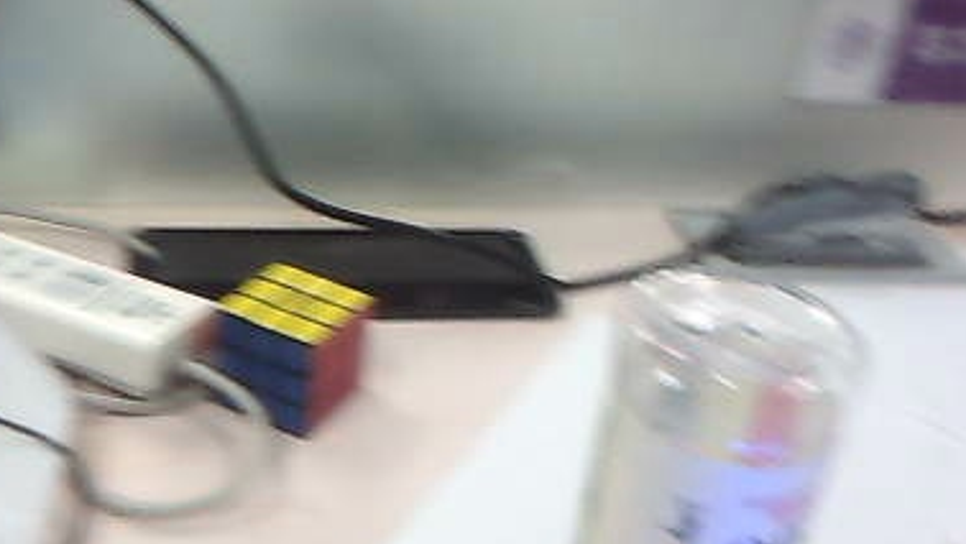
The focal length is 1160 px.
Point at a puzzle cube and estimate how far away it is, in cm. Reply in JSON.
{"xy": [295, 343], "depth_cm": 54.8}
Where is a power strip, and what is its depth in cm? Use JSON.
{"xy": [65, 300], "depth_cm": 59.0}
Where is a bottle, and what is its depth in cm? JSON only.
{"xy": [696, 524], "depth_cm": 31.3}
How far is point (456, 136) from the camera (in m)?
0.790
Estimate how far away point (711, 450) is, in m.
0.304
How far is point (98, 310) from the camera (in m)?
0.583
